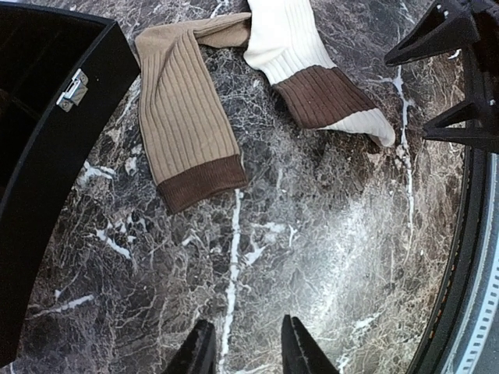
Prompt: To touch the cream sock at (312, 63) and then the tan sock at (188, 117), should the gripper travel to the right or left?
Response: left

Prompt: The black case at (47, 156) lands on which side, right or left, if the image is flipped side-to-side?
Response: right

Prompt: If your gaze crosses the photo side to side and lands on the cream sock at (312, 63) earlier than the tan sock at (188, 117), which edge is it heading toward, left or right?
Response: left

